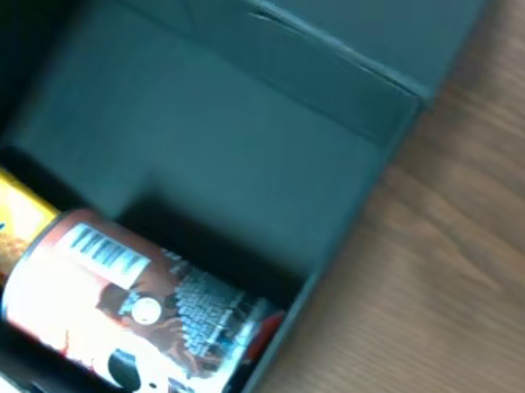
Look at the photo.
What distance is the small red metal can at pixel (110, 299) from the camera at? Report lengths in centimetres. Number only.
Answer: 21.2
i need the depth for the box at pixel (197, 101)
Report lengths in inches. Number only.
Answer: 11.1
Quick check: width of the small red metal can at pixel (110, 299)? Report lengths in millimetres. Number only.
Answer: 60
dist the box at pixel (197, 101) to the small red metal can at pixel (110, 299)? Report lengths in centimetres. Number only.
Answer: 12.7
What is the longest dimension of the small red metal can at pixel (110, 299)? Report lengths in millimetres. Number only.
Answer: 102
